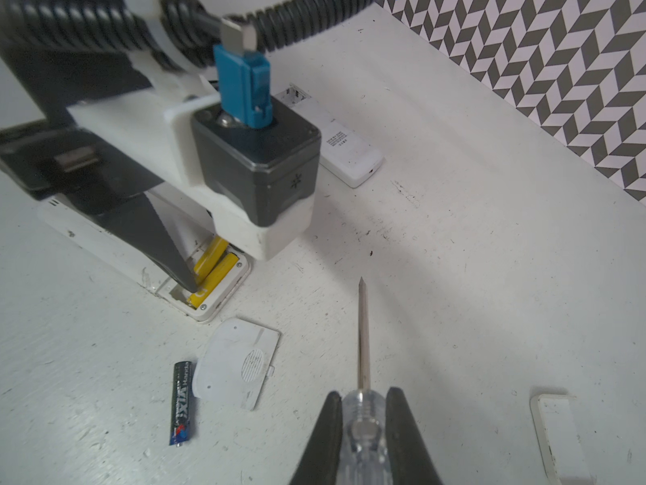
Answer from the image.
farther from camera: the spot at (x=446, y=463) than the spot at (x=495, y=39)? Reply YES or NO.
Answer:
NO.
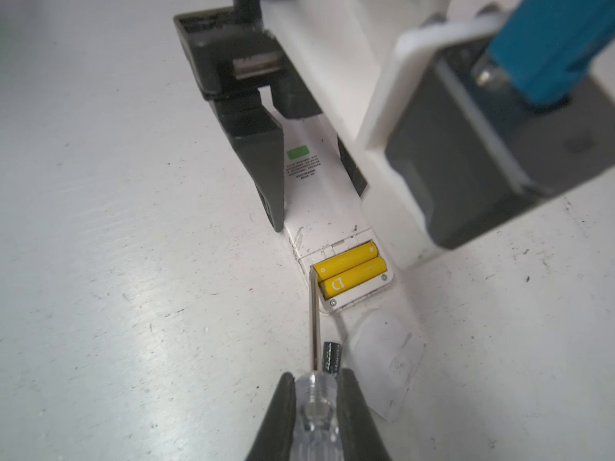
farther from camera: the spot at (x=225, y=206) than the spot at (x=136, y=69)? Reply YES or NO.
Answer:
NO.
